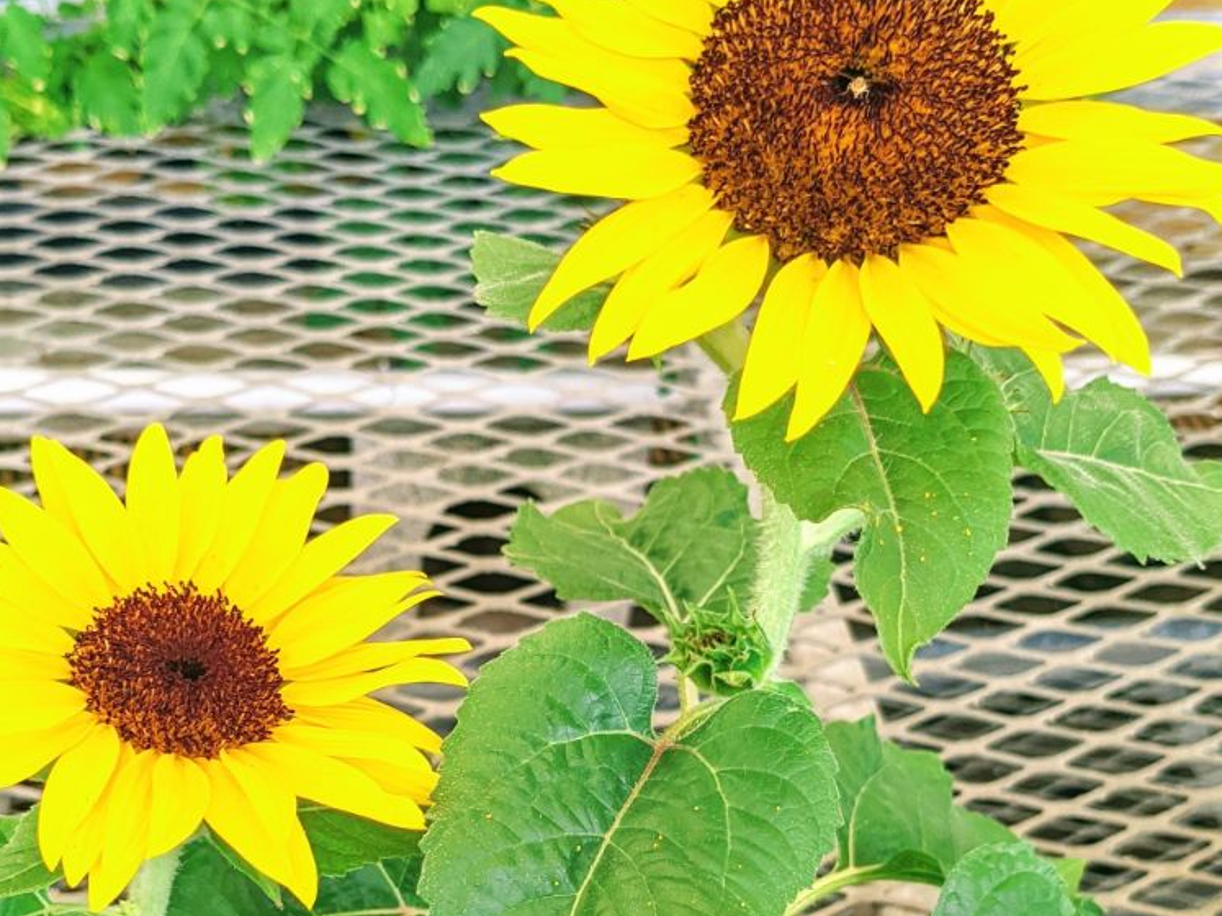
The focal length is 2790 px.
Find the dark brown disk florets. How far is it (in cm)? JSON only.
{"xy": [853, 103], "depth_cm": 46.4}
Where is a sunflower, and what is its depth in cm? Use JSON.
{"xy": [853, 94], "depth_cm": 46.5}
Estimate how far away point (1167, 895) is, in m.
0.765
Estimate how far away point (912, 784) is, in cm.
61.9
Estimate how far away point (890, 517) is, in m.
0.465
